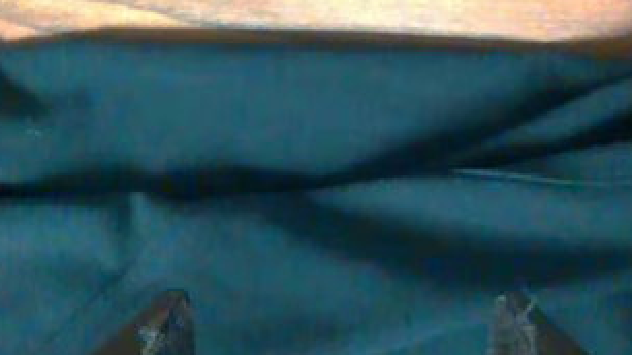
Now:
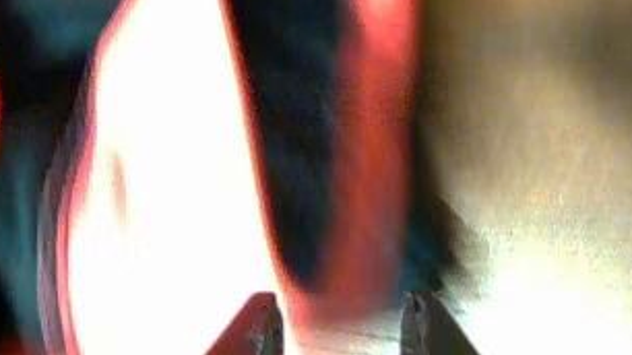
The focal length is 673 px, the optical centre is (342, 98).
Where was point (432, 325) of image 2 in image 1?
on the gripper
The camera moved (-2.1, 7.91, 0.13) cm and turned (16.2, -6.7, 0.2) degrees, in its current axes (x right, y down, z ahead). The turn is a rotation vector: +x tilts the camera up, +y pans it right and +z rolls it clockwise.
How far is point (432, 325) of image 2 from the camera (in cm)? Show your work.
In image 1: it moves with the camera, so can't triangulate
Depth by eye ≈ 8.1 cm
